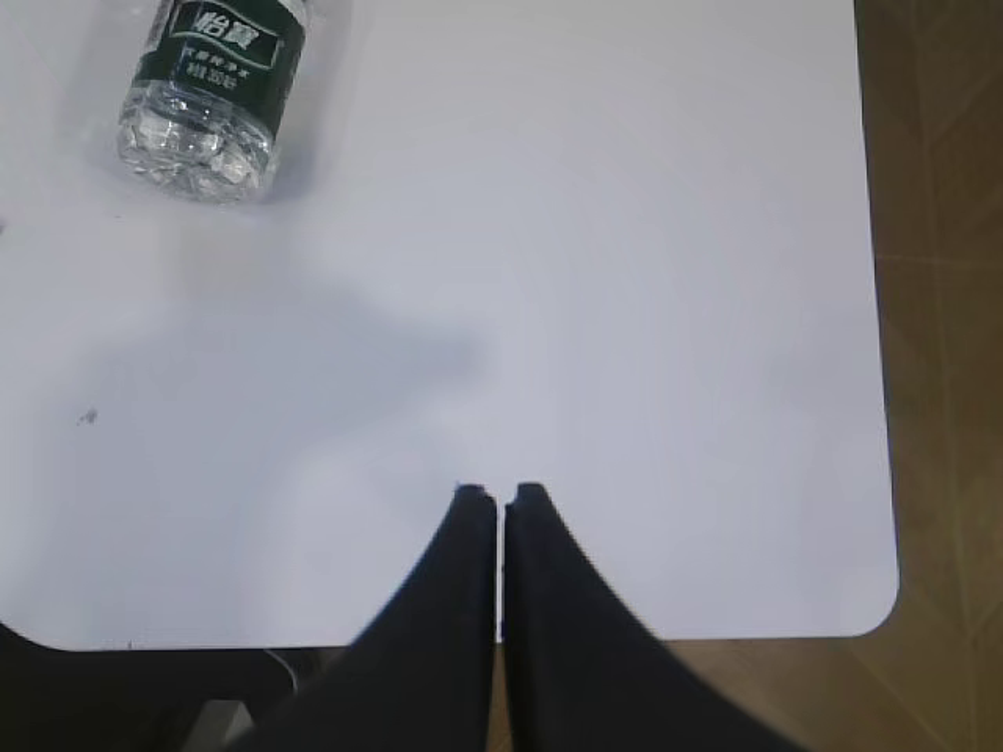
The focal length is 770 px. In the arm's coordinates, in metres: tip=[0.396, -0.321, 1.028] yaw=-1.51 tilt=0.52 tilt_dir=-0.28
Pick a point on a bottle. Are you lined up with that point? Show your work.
Bottle: pixel (199, 118)
Going straight down, the gripper lands at: (389, 431)
Gap right in the picture ≈ -0.079 m
Gap up in the picture ≈ 0.131 m
Picture right, in the arm's axes = (cos(yaw), sin(yaw)) = (cos(-1.51), sin(-1.51)) = (0.061, -0.998)
Picture up, in the arm's axes = (-sin(yaw), cos(yaw)) = (0.998, 0.061)
Move = gap right × picture right + gap up × picture up = -0.079 × (0.061, -0.998) + 0.131 × (0.998, 0.061) = (0.126, 0.087) m
Target = tip + move = (0.396, -0.321) + (0.126, 0.087) = (0.522, -0.234) m
Distance to move = √(0.126² + 0.087²) = 0.153 m
Lined up (within 0.02 m)? 0.153 ≥ 0.02, so no
